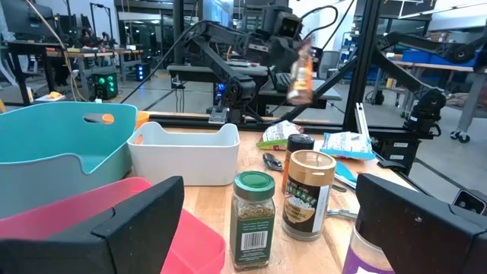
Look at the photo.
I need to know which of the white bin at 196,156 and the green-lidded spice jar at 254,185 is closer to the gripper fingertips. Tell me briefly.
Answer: Looks like the green-lidded spice jar.
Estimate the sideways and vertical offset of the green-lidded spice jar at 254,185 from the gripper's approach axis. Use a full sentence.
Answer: It's 1 mm to the left and 74 mm down in the gripper's frame.
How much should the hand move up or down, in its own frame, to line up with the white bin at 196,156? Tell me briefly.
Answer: The gripper should go 116 mm down.
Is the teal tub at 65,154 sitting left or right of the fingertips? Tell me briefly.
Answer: Left, no doubt.
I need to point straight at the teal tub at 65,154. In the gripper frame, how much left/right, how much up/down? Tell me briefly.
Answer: It's 206 mm to the left and 50 mm down.
